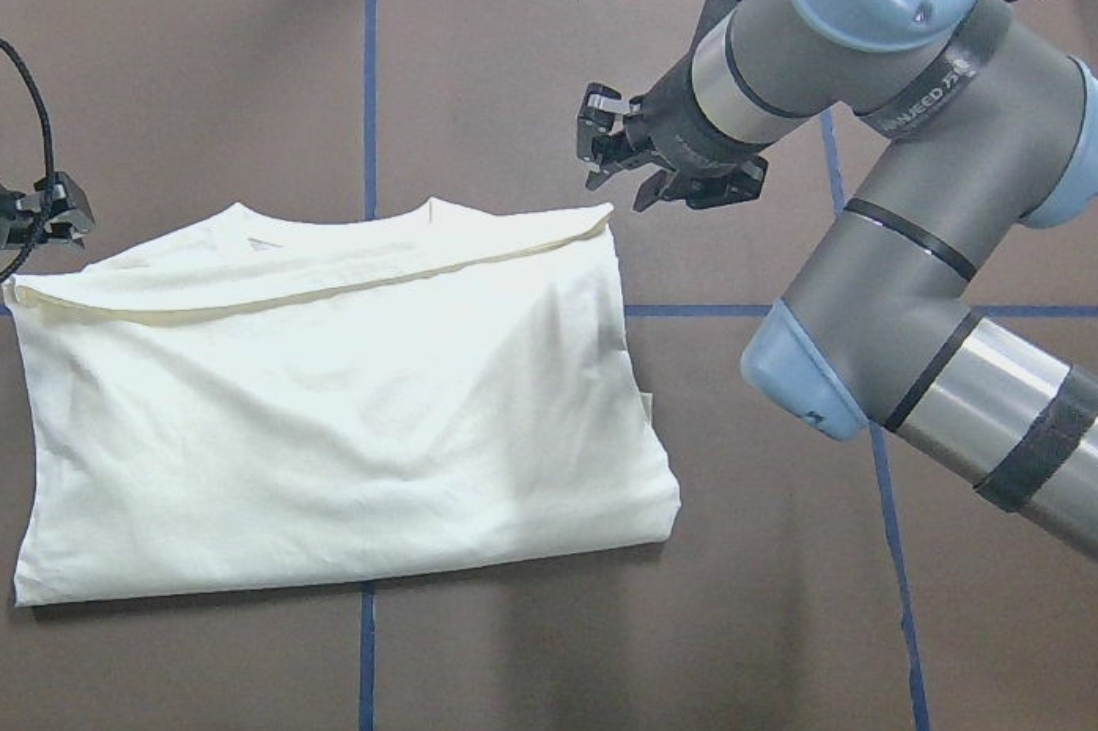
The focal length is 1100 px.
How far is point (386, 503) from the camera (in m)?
0.824
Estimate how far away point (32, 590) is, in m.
0.797
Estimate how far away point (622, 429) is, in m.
0.844
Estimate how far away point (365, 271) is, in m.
0.894
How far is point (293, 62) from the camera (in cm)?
98.5
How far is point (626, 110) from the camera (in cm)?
71.3
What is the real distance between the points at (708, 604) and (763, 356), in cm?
28.5
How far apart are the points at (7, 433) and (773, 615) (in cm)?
60.0
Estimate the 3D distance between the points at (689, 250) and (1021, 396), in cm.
42.1
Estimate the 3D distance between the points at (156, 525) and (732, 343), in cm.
47.8
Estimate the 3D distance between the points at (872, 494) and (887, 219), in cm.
35.0
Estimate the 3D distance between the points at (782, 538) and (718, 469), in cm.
7.1
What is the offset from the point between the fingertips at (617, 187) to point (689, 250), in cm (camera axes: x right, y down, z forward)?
8.2, 2.9, 10.3
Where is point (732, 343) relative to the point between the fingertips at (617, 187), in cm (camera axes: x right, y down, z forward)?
10.7, 11.0, 7.0
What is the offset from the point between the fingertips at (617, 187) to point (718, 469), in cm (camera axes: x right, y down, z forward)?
8.4, 21.1, 3.1
